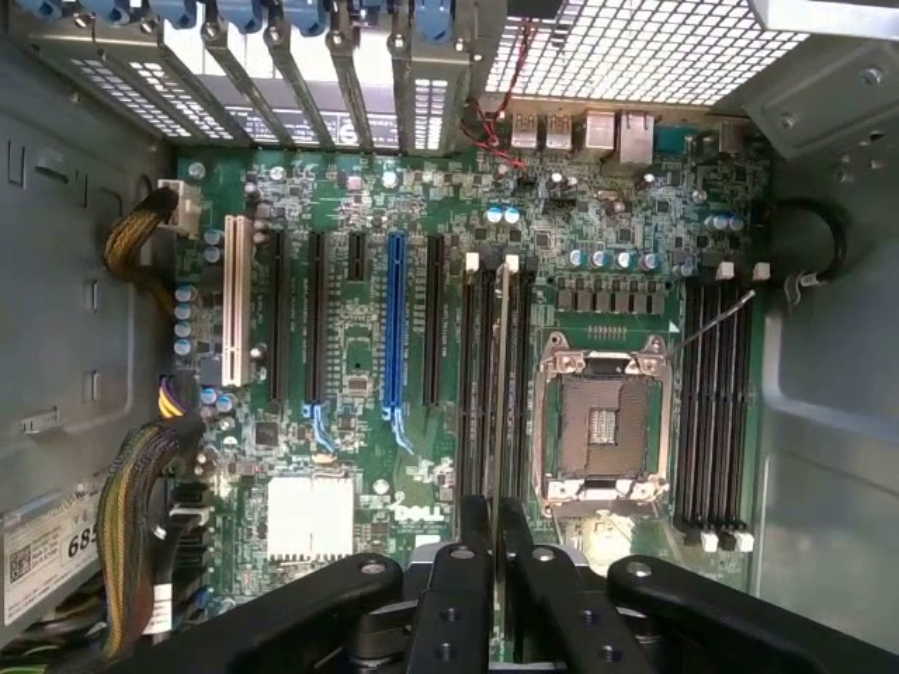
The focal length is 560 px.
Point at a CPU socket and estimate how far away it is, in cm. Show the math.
Location: (596, 414)
Endpoints: (598, 501), (604, 351)
Span in pixels = √((604 − 598)² + (501 − 351)²) = 150 px
Actual span ≈ 8.3 cm
Distance = focal length × actual span / span in pixels = 560 × 8.3 / 150 = 31.0 cm
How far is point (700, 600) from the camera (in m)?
0.090
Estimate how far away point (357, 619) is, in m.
0.093
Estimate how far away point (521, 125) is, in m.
0.279
